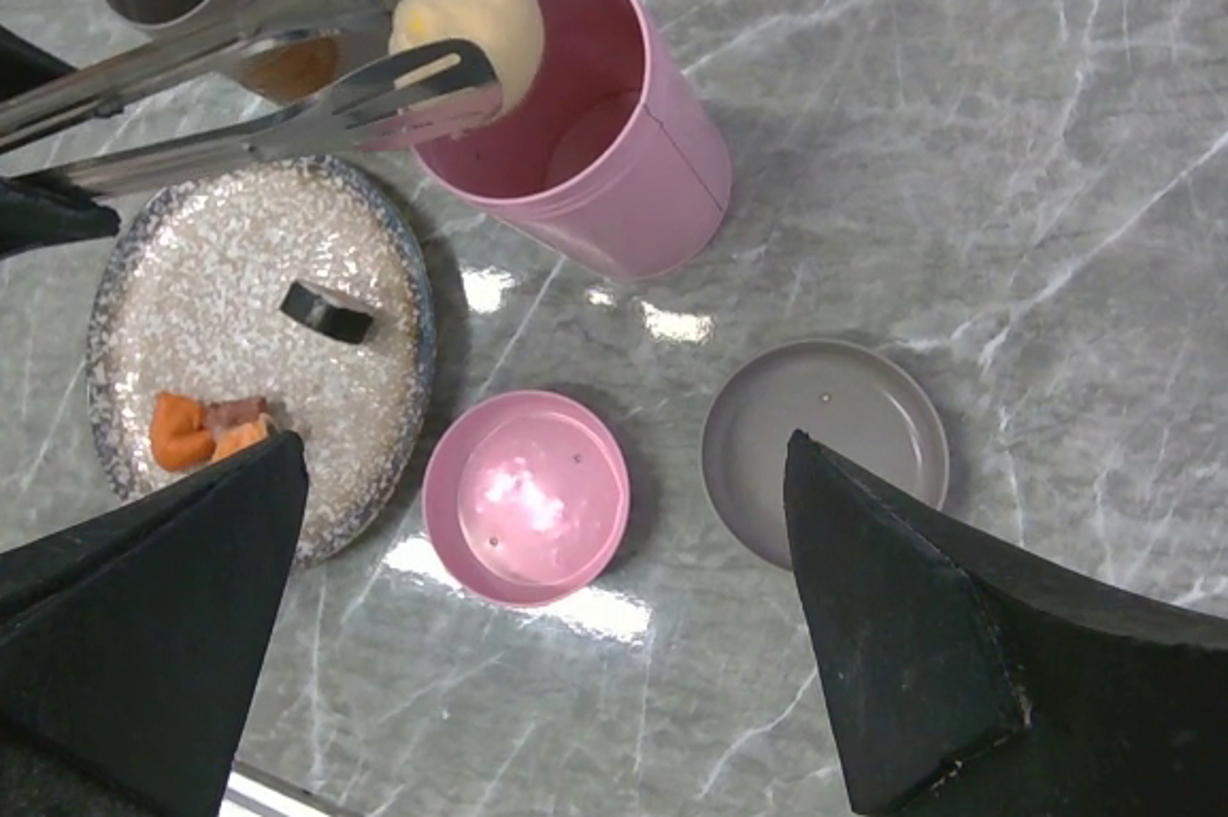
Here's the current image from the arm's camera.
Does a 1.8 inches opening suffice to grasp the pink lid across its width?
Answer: Nope
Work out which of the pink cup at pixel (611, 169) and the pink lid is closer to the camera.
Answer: pink cup
